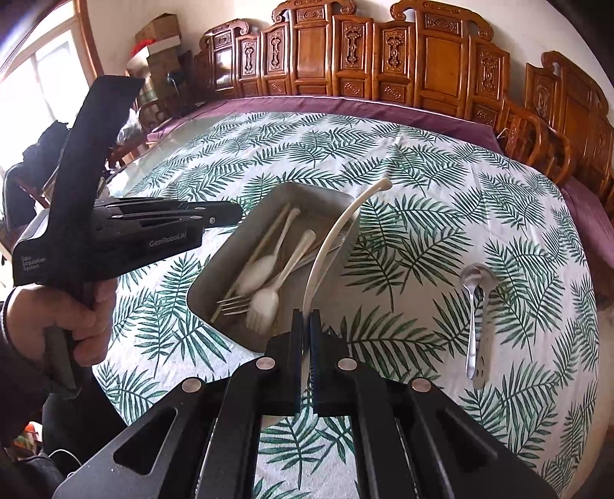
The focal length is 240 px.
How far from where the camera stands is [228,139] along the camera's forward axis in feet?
1.872

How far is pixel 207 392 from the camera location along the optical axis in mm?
66

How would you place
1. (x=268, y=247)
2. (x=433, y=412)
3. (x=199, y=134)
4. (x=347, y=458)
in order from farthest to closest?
(x=199, y=134), (x=268, y=247), (x=347, y=458), (x=433, y=412)

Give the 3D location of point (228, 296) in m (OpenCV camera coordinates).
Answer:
(-0.092, 0.044, 0.272)

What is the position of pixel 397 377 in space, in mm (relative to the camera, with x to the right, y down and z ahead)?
(90, 116, 198)

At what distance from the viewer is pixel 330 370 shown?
79 mm

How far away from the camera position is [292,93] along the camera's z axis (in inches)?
46.12

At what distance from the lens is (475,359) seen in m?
0.188

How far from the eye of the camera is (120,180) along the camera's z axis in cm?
58.3

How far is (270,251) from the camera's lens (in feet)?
1.003

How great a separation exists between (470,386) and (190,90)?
2154 millimetres

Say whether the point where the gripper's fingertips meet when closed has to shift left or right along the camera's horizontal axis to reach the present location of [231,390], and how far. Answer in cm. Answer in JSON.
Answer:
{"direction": "left", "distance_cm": 2.4}

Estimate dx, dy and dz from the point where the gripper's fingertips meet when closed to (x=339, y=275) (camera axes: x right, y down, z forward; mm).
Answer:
(38, -17, 142)

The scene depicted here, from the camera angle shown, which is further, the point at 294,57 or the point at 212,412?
the point at 294,57

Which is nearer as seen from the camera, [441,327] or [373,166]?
[441,327]

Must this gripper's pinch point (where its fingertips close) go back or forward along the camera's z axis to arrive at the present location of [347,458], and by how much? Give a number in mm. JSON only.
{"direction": "forward", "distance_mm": 28}

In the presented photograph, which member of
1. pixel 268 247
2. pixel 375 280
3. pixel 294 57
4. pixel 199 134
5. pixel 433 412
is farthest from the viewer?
pixel 294 57

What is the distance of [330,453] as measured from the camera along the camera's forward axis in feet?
0.531

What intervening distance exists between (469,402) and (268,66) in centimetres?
168.2

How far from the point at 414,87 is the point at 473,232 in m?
1.015

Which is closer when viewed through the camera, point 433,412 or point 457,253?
point 433,412

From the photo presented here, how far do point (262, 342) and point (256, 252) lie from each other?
0.388ft

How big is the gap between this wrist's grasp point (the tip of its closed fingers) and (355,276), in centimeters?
15.5

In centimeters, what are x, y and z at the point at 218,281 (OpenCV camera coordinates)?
(-10.0, 2.6, 25.9)

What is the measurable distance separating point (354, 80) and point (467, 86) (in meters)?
0.594

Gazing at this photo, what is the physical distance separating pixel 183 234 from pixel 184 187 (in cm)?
41.3

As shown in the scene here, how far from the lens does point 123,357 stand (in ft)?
0.766
